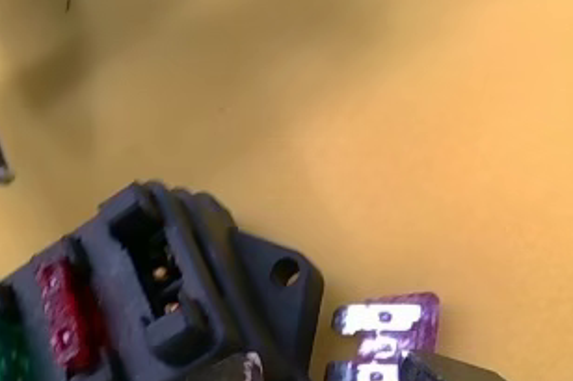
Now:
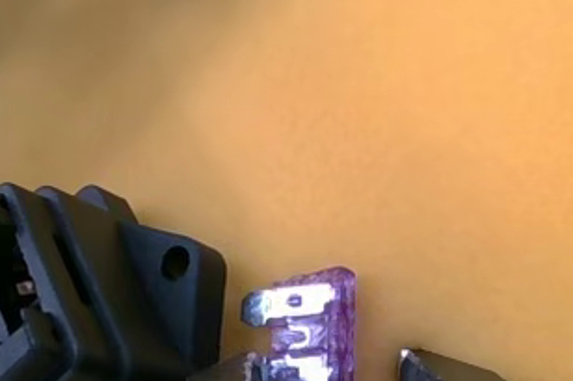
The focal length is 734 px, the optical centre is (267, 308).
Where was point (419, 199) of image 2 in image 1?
[506, 247]
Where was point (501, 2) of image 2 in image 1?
out of view
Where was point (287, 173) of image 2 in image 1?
[387, 207]
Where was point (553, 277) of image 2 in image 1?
out of view
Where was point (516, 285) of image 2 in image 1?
out of view
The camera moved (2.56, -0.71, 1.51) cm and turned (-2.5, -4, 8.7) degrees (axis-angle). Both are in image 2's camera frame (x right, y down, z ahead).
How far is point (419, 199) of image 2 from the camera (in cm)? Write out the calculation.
Match in image 1: (506, 247)
Lens distortion: small
With the camera's turn undone = (506, 247) rotated by (2.5, 4, -8.7) degrees = (550, 172)
Shift in x = 550 - 419 = 131 px
Pixels from centre = 550 - 267 = 283 px
Depth = (focal length * move right - pixels from centre * move ahead) / shift = (734 * 2.56 - 283 * 1.51) / 131 = (1879.04 - 427.33) / 131 = 1451.71 / 131 = 11.1 cm
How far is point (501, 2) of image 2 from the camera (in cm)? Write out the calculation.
Match in image 1: out of view, so can't triangulate
Estimated depth ~ 11.1 cm
